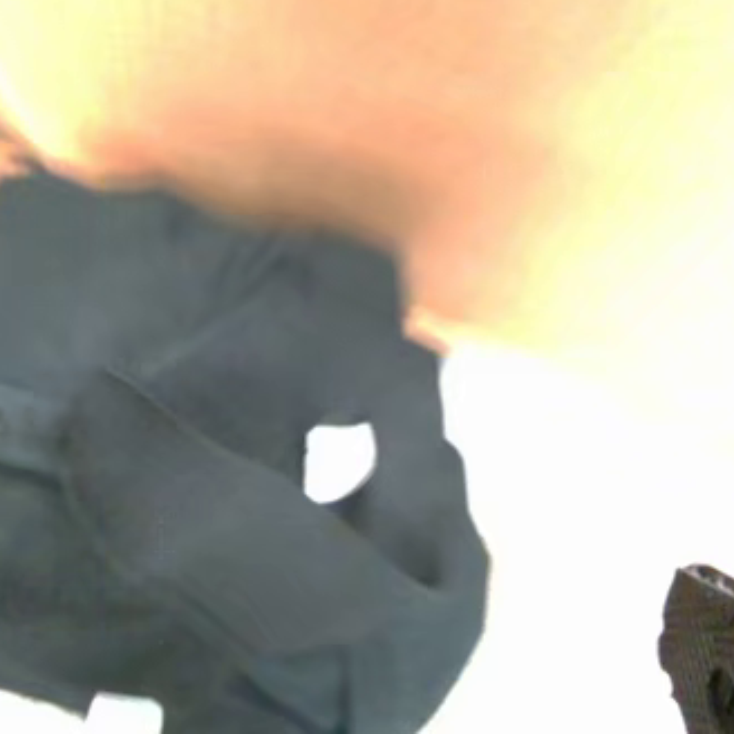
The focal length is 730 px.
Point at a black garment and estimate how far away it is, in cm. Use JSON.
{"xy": [168, 334], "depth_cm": 32.1}
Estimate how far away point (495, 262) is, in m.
0.362
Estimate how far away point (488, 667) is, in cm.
38.4
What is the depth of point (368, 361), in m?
0.329
